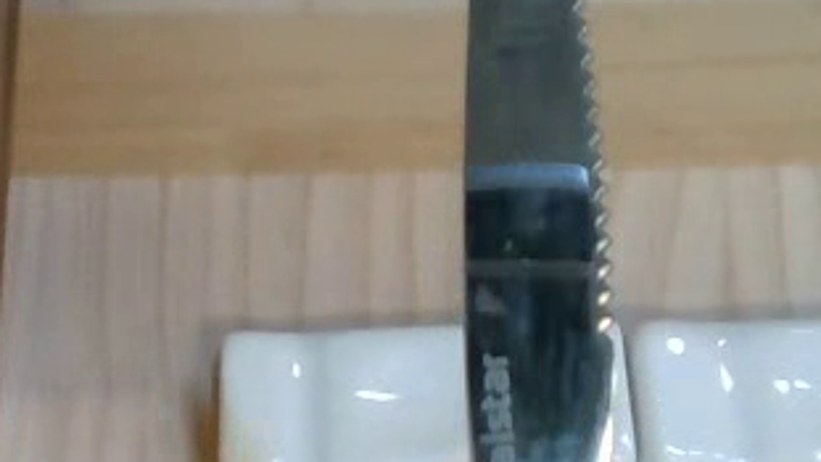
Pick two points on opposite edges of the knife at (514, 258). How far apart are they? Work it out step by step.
Actual size ~ 1.5 cm
Edges: (465, 261), (605, 255)
Size in pixels = sqrt((605 - 465)**2 + (261 - 255)**2) = 140 px
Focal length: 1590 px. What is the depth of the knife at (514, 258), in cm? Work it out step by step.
Depth = focal length * actual size / size in pixels = 1590 * 1.5 / 140 = 17.0 cm
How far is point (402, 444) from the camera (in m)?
0.406
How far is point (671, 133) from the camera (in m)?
0.422
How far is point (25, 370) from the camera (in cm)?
44.0
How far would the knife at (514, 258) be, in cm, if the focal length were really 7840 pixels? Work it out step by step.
Depth = focal length * actual size / size in pixels = 7840 * 1.5 / 140 = 84.0 cm
